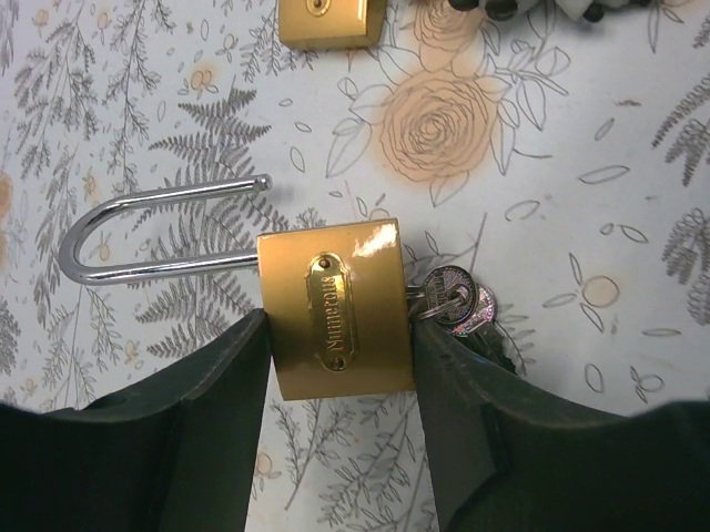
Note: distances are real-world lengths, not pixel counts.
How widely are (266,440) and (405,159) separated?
0.415ft

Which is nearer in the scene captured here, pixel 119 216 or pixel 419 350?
pixel 419 350

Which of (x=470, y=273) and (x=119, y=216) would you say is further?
(x=119, y=216)

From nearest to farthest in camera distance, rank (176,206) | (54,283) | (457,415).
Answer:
(457,415) < (176,206) < (54,283)

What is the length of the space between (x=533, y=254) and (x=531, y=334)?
2.5cm

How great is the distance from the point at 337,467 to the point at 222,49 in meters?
0.191

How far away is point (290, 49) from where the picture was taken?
185 millimetres

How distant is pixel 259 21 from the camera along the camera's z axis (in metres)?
0.193

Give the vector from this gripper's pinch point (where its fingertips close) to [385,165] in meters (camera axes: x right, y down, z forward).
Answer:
(0.016, -0.057, 0.012)

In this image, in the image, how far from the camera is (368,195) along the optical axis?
16.4cm

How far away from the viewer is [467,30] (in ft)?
0.489

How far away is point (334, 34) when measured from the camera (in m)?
0.161

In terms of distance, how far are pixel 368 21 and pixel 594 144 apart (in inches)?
3.48

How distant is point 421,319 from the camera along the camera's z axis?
13.7 cm

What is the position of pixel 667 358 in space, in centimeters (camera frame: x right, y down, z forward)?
(8.9, 2.5, 11.9)

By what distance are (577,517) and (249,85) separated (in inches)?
7.70

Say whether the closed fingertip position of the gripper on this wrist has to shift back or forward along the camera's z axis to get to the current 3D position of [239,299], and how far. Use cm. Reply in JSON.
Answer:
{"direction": "forward", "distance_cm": 4.2}

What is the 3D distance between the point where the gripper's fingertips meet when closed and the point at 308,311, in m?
0.017

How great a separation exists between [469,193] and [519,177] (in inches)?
0.64

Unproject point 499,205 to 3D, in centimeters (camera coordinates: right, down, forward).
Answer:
(5.0, -2.1, 14.2)

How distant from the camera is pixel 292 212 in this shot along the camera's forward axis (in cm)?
18.0

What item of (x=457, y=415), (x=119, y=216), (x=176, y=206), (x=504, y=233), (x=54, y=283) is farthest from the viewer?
(x=54, y=283)

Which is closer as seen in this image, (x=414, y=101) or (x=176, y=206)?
(x=414, y=101)

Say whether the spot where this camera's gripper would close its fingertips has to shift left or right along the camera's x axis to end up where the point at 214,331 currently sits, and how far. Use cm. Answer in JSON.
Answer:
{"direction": "left", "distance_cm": 5.8}

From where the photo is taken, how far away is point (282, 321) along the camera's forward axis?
0.455 feet

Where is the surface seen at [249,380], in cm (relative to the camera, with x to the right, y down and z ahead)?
(-2.6, 2.9, 11.6)

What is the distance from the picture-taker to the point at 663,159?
0.122 metres
